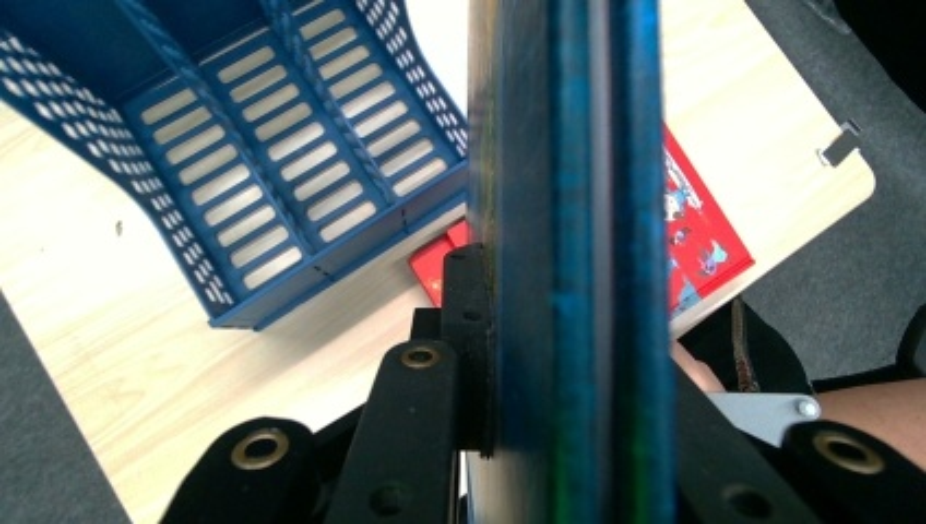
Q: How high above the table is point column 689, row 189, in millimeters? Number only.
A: 34
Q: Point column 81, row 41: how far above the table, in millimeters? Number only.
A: 81
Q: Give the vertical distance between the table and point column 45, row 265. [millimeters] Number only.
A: 0
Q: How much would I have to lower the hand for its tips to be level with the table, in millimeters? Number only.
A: 342
